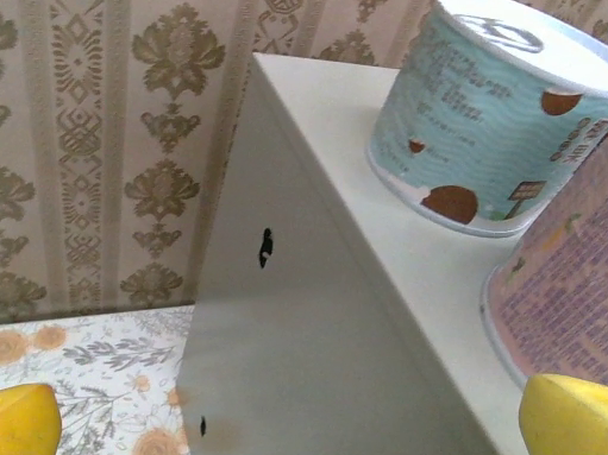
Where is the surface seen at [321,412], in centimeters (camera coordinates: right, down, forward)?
(0.7, 7.7, 19.0)

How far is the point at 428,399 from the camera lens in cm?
13.4

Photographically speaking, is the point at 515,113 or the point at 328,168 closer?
the point at 515,113

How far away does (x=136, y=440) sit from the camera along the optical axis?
0.41m

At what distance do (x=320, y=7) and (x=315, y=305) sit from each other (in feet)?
0.86

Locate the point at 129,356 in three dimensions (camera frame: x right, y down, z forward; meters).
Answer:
(-0.180, 0.134, 0.465)

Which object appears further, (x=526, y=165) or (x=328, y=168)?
(x=328, y=168)

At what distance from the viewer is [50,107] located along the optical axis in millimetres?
334

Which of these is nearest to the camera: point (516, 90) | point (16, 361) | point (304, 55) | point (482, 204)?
point (516, 90)

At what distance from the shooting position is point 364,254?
0.519 ft

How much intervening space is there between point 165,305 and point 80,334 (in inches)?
4.19

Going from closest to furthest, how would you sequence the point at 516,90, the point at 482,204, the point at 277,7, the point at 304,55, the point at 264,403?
the point at 516,90
the point at 482,204
the point at 264,403
the point at 277,7
the point at 304,55

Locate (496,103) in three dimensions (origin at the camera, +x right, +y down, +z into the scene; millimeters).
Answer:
(59, -38, 146)

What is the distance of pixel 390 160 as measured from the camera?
179 mm

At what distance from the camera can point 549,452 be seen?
88 millimetres

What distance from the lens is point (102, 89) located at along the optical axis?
1.113 ft

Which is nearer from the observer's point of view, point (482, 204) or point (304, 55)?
point (482, 204)

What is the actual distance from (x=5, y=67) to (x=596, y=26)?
0.53m

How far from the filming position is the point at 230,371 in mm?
298

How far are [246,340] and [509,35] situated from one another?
0.646 ft

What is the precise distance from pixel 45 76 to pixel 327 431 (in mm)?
300

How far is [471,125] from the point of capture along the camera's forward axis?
0.500 ft

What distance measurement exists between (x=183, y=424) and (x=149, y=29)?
348 millimetres
